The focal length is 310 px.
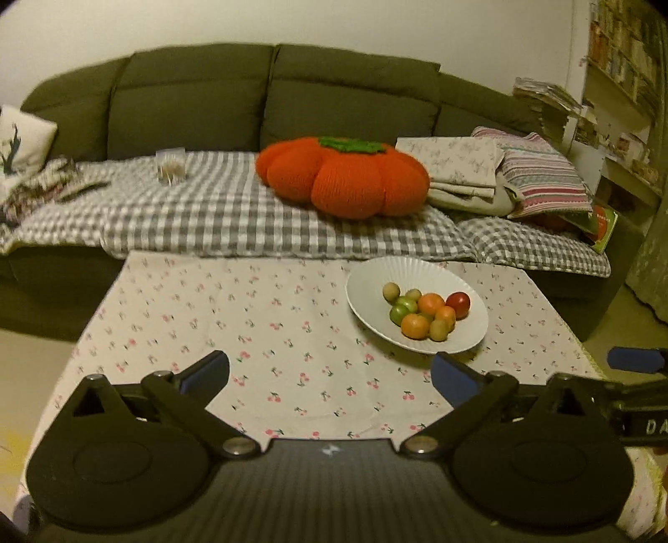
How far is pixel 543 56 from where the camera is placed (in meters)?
0.963

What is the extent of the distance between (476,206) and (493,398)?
741mm

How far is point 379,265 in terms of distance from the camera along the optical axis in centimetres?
49.2

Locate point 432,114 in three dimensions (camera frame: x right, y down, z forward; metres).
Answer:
(0.359, -0.578, 0.930)

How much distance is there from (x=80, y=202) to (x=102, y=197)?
0.198 feet

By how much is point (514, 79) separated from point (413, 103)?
2.368 ft

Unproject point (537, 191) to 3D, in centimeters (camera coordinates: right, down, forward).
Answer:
(55.4, -23.8, 67.2)

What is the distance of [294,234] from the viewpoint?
53.4 cm

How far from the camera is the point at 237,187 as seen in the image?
0.602m

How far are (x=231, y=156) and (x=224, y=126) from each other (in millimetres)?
147

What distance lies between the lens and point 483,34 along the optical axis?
3.072ft

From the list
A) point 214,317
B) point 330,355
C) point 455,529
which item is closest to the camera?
point 455,529

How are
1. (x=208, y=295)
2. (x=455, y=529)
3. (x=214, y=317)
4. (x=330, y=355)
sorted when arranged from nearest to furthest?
1. (x=455, y=529)
2. (x=330, y=355)
3. (x=214, y=317)
4. (x=208, y=295)

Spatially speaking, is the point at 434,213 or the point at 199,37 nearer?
the point at 434,213

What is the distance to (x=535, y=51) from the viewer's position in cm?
95.4

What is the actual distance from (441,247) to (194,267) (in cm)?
45.7

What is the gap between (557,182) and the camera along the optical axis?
667 mm

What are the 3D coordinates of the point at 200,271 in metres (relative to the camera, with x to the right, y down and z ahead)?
(-0.212, -0.015, 0.478)

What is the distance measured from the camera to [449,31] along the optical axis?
0.935m

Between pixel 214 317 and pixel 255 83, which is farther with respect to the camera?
pixel 255 83

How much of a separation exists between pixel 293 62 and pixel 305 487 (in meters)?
1.139

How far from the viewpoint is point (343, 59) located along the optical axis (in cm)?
86.9

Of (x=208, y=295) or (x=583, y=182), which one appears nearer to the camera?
(x=208, y=295)
